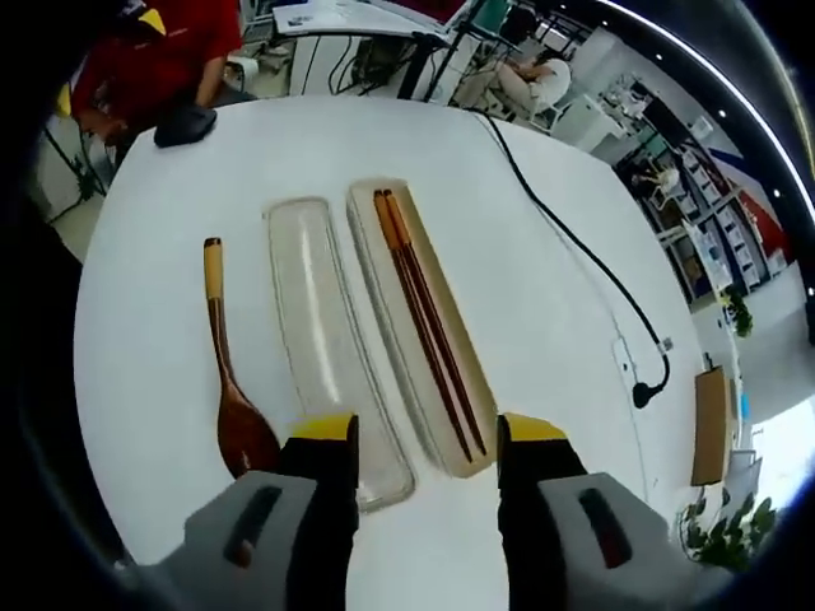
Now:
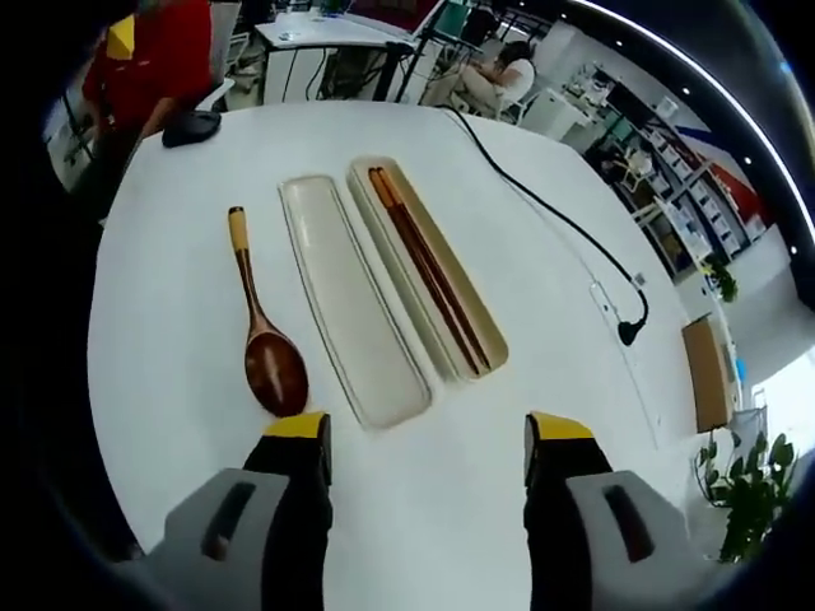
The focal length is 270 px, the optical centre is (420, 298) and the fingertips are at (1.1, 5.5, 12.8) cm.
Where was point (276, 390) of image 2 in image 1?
[246, 466]
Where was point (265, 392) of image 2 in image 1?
[235, 466]
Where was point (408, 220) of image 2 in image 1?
[413, 265]
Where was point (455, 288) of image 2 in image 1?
[456, 353]
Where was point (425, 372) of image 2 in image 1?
[409, 454]
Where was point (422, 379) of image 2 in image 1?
[404, 463]
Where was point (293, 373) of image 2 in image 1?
[264, 450]
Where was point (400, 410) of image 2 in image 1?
[380, 495]
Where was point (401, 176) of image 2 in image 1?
[411, 204]
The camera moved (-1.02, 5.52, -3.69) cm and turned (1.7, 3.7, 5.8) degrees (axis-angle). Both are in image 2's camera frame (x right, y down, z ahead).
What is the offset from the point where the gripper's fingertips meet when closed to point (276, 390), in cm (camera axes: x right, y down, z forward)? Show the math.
Same point in image 1: (246, 466)
Lens distortion: too large to triangulate
Estimated depth ≈ 13.4 cm
Right of the camera ≈ -8.3 cm
Down from the camera ≈ 5.3 cm
From the fingertips = (right, down, depth) - fingertips = (-8.3, 5.3, 13.4) - (1.1, 5.5, 12.8) = (-9.4, -0.2, 0.6) cm
If I closed now, would that point be between the fingertips? no
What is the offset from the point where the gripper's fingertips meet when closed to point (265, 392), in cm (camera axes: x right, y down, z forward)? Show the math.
Same point in image 1: (235, 466)
Lens distortion: too large to triangulate
Estimated depth ≈ 13.3 cm
Right of the camera ≈ -9.2 cm
Down from the camera ≈ 5.5 cm
From the fingertips = (right, down, depth) - fingertips = (-9.2, 5.5, 13.3) - (1.1, 5.5, 12.8) = (-10.3, 0.0, 0.5) cm
If I closed now, would that point be between the fingertips? no
